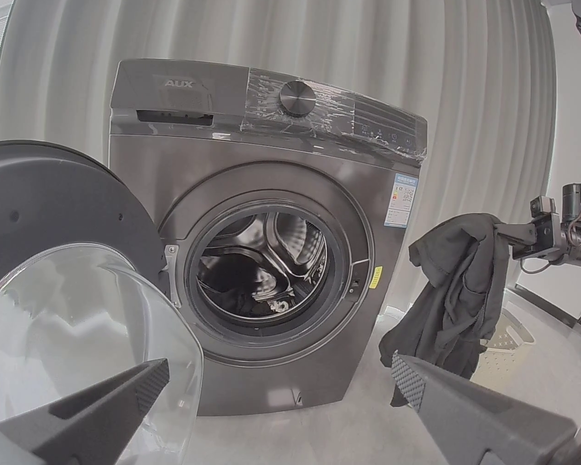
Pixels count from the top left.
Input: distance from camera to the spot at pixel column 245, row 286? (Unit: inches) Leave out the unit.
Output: 30.8
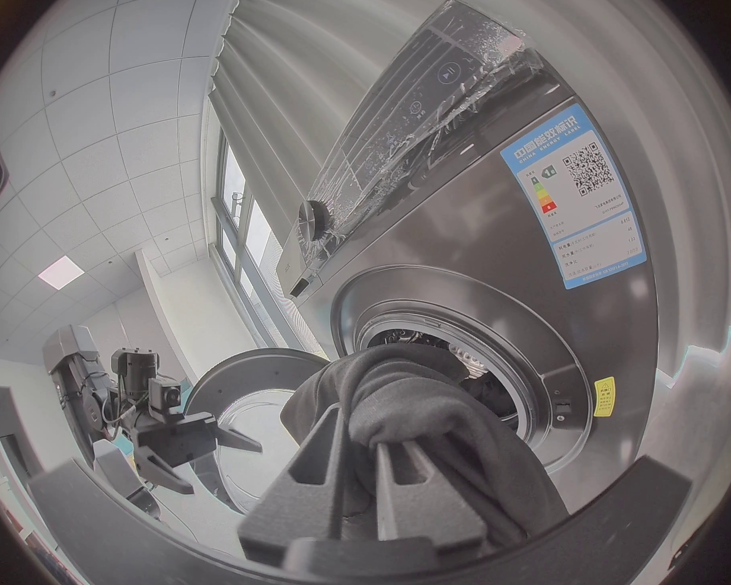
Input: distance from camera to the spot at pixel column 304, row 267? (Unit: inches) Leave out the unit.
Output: 14.1
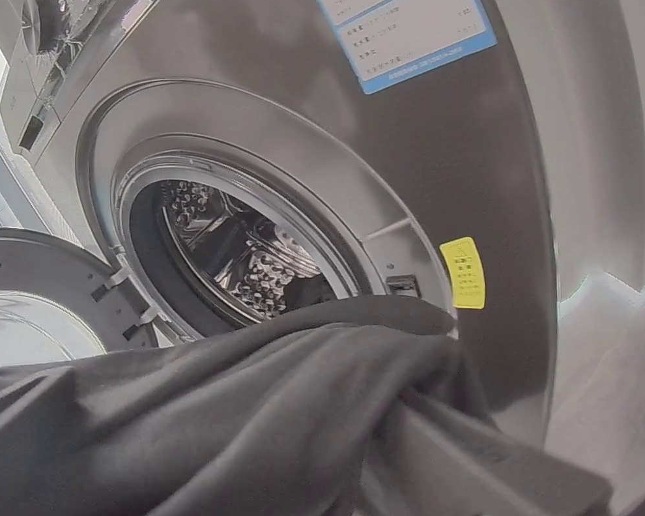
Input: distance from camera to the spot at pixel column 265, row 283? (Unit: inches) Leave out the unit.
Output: 25.4
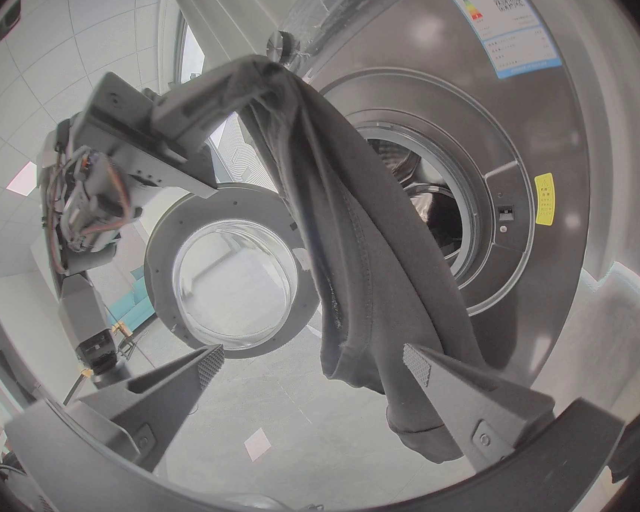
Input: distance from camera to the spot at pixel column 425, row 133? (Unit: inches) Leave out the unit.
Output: 7.2
